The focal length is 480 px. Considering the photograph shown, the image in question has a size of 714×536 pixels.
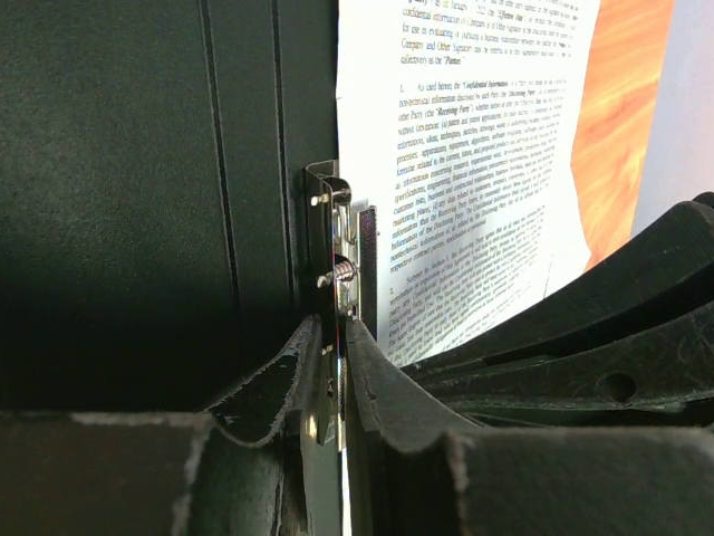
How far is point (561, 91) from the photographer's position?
0.28m

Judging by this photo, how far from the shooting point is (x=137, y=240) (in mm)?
98

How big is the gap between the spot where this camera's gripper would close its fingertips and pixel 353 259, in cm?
2.3

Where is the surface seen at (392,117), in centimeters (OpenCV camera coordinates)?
(1.1, -4.8, 15.6)

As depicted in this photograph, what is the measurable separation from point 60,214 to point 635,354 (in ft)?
0.47

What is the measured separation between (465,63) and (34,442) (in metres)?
0.19

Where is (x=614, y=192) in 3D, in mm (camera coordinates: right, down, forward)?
(247, -72, 473)

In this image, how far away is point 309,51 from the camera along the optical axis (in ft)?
0.40

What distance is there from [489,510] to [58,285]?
86 millimetres

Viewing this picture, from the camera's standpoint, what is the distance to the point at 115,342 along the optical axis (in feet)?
0.33

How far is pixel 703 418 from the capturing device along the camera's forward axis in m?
0.13

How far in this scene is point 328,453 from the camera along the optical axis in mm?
175

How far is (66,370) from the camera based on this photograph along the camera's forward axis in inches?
3.61

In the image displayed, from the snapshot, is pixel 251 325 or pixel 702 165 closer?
pixel 251 325

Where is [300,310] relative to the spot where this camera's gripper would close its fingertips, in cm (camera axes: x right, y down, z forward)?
(-0.9, -0.6, -0.4)

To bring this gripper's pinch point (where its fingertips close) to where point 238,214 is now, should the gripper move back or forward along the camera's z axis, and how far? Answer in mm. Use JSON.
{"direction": "back", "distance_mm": 31}

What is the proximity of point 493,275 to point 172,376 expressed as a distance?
18.8cm

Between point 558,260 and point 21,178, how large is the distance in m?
0.35

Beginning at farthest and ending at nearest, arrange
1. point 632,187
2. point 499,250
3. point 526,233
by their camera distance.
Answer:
point 632,187, point 526,233, point 499,250

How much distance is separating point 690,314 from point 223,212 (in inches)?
4.84

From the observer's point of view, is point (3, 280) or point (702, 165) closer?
point (3, 280)

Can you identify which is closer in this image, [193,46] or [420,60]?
[193,46]

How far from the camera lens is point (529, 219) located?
28.5cm

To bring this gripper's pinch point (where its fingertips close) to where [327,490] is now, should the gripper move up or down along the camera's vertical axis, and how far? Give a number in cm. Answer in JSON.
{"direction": "down", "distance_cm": 6.5}

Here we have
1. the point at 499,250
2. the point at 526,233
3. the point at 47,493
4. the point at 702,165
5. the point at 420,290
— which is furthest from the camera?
the point at 702,165

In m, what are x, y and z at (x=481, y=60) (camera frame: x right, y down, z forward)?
(0.049, -0.082, 0.194)

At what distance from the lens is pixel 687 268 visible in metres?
0.14
